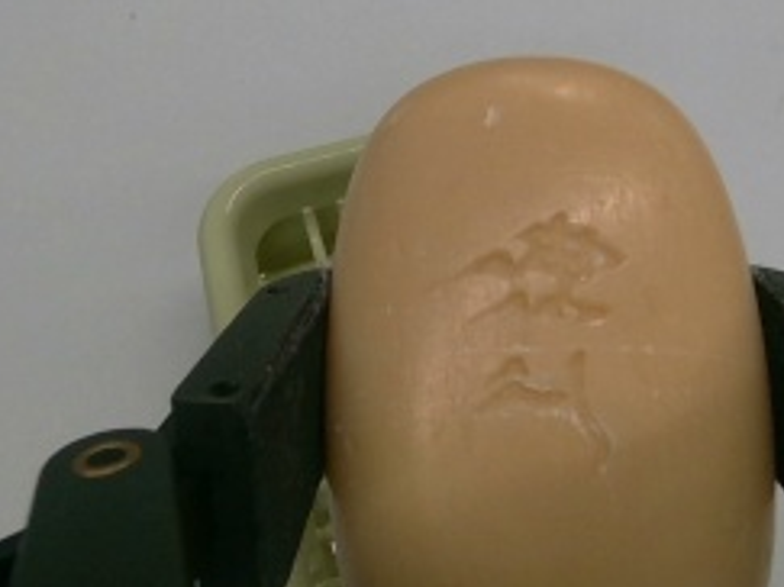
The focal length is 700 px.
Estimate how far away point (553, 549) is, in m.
0.070
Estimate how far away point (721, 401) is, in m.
0.076
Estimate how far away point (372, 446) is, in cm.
7.5
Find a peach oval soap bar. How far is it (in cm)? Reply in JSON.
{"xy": [553, 443], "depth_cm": 7.2}
